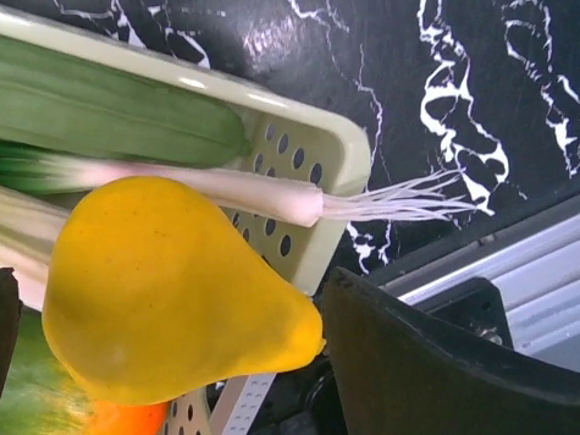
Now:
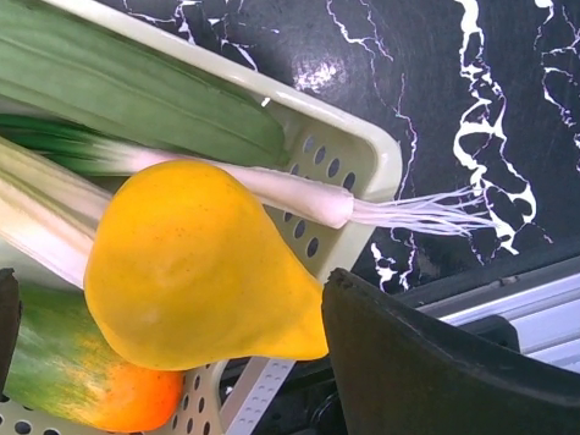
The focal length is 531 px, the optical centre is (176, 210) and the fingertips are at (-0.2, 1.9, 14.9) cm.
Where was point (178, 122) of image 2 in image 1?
[127, 129]
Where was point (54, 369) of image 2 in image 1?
[31, 399]
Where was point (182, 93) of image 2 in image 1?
[127, 98]
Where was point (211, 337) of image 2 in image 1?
[186, 366]
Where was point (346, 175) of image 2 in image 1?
[312, 166]
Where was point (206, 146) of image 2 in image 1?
[161, 149]
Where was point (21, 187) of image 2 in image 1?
out of view
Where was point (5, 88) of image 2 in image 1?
out of view
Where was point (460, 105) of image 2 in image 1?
[424, 70]
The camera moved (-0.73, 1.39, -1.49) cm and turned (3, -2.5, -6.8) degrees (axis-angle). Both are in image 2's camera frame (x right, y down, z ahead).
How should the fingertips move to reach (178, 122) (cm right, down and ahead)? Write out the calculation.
In image 1: (127, 129)
Lens distortion: small
With the camera's turn undone = (127, 129) rotated by (-3, 2.5, 6.8) degrees = (159, 154)
Shift in y = 154 - 122 = 32 px
Pixels from centre = 154 - 210 = -56 px
Depth = (focal length * move down - pixels from centre * move ahead) / shift = (531 * 1.39 - (-56) * (-1.49)) / 32 = (738.09 - 83.44) / 32 = 654.65 / 32 = 20.5 cm
Right of the camera = (x - centre x) * depth / focal length = (178 - 176) * 20.5 / 531 = 0.1 cm
Down from the camera = (y - centre y) * depth / focal length = (122 - 210) * 20.5 / 531 = -3.4 cm
Offset = (right, down, depth) - fingertips = (0.1, -3.4, 20.5) - (-0.2, 1.9, 14.9) = (0.3, -5.3, 5.6) cm
Between the fingers? no
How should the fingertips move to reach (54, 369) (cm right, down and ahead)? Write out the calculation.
In image 1: (31, 399)
Lens distortion: small
With the camera's turn undone = (31, 399) rotated by (-3, 2.5, 6.8) degrees = (30, 411)
Shift in y = 411 - 369 = 42 px
Pixels from centre = 411 - 210 = 201 px
Depth = (focal length * move down - pixels from centre * move ahead) / shift = (531 * 1.39 - 201 * (-1.49)) / 42 = (738.09 - (-299.49)) / 42 = 1037.58 / 42 = 24.7 cm
Right of the camera = (x - centre x) * depth / focal length = (54 - 176) * 24.7 / 531 = -5.7 cm
Down from the camera = (y - centre y) * depth / focal length = (369 - 210) * 24.7 / 531 = 7.4 cm
Offset = (right, down, depth) - fingertips = (-5.7, 7.4, 24.7) - (-0.2, 1.9, 14.9) = (-5.5, 5.5, 9.8) cm
Between the fingers? no
